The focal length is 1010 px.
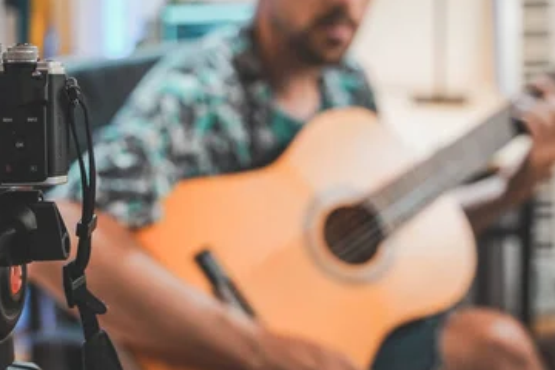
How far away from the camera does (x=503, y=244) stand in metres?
3.04

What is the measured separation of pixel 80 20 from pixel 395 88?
3.55 ft

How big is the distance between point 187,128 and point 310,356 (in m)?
0.43

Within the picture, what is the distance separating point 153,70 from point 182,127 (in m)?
0.16

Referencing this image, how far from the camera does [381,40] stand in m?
3.14

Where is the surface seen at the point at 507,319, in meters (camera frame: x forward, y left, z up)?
(2.21, -0.50, -0.29)

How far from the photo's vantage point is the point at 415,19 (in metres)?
3.14

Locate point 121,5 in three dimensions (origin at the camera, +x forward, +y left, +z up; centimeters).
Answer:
(332, 52, 59)

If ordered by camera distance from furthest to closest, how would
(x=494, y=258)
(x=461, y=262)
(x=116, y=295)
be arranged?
(x=494, y=258)
(x=461, y=262)
(x=116, y=295)

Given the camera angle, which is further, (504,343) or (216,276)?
(504,343)

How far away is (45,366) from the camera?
2.35 meters

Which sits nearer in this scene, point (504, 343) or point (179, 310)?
point (179, 310)

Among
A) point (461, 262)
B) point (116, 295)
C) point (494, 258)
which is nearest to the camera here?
point (116, 295)

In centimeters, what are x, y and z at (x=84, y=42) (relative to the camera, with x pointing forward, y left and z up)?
(332, 64, 47)

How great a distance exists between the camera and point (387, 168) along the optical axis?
1.84m

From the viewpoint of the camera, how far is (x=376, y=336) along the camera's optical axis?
1.77 metres

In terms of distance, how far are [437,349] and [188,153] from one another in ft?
2.03

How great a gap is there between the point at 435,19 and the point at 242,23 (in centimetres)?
143

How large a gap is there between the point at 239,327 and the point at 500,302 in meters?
1.46

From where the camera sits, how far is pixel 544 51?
3020mm

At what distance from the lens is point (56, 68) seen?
2.49ft

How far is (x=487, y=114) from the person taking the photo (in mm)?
2100

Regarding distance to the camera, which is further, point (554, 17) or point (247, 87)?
point (554, 17)
